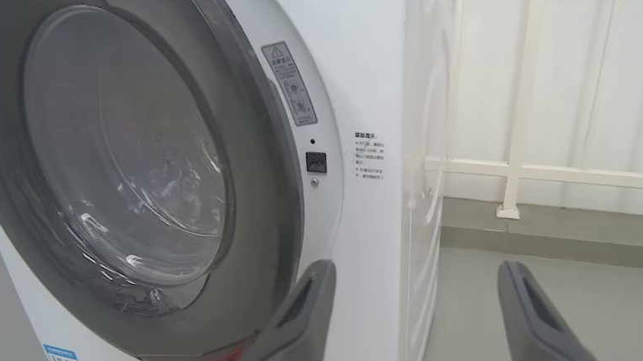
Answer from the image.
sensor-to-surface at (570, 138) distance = 118 cm
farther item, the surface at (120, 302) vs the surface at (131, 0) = the surface at (120, 302)
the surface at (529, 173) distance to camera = 121 cm
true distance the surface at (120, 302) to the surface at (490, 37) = 115 cm
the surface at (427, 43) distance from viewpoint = 47 cm
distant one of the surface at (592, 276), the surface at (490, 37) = the surface at (490, 37)
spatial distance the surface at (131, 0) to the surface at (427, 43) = 29 cm
